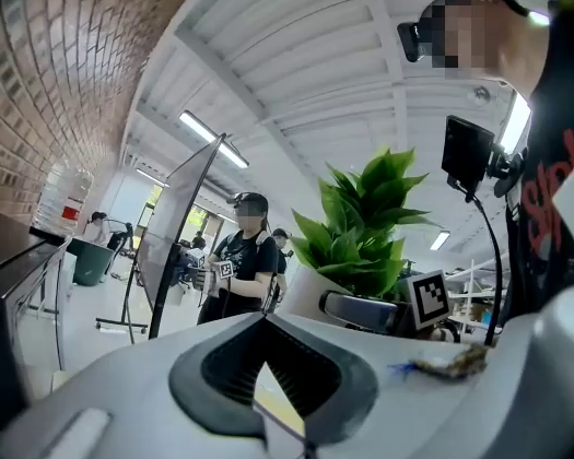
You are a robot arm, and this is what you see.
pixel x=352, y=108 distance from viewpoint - 1.51 m
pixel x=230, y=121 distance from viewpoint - 2.13 m
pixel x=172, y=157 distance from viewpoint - 3.55 m
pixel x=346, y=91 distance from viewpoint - 1.29 m
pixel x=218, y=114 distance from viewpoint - 2.01 m
